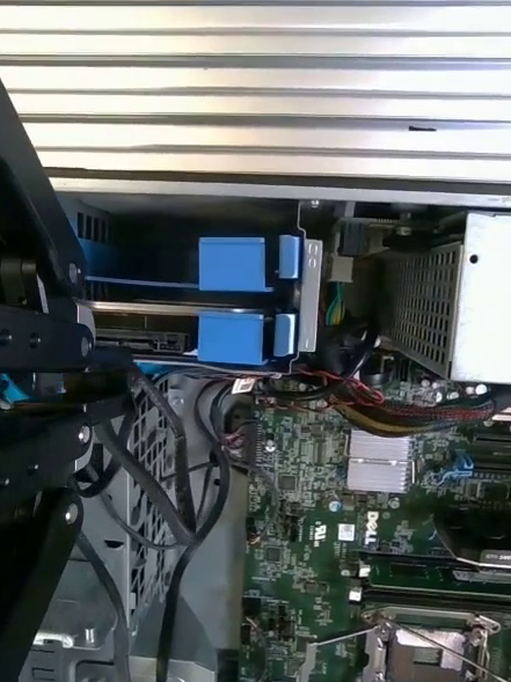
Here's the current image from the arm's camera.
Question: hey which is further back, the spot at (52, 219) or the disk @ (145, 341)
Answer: The disk @ (145, 341).

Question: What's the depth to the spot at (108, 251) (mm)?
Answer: 258 mm.

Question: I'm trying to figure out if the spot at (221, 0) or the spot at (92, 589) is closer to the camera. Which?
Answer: The spot at (92, 589).

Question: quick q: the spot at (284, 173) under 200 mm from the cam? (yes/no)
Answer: No.

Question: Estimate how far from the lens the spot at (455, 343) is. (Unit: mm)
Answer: 171 mm.

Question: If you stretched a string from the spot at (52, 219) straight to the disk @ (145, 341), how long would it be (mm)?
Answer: 100 mm.

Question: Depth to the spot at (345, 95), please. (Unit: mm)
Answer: 305 mm.

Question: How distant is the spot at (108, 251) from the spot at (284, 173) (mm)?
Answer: 135 mm.

